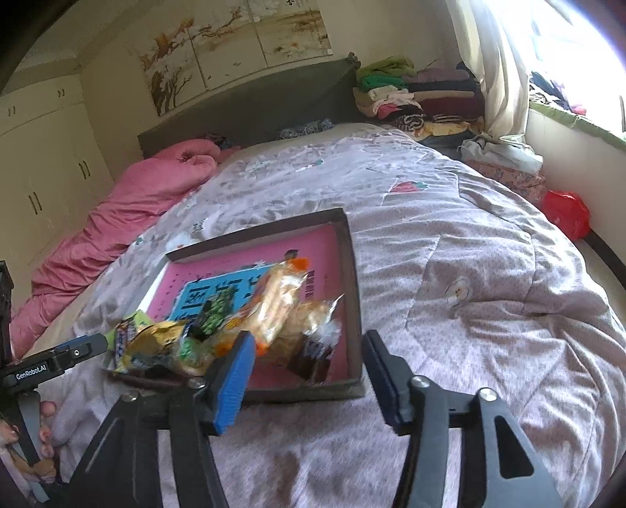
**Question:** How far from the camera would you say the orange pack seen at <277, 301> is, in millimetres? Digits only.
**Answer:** 168

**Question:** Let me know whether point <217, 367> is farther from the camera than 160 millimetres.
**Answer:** No

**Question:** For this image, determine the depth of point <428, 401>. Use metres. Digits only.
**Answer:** 0.061

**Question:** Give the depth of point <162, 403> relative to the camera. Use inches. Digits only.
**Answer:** 2.4

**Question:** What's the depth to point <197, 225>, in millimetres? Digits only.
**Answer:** 464

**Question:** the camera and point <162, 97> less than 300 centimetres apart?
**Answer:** Yes

